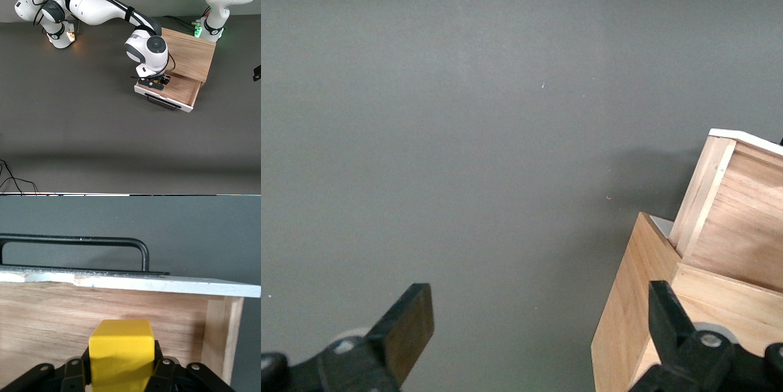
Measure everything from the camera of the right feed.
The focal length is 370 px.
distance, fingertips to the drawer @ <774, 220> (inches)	16
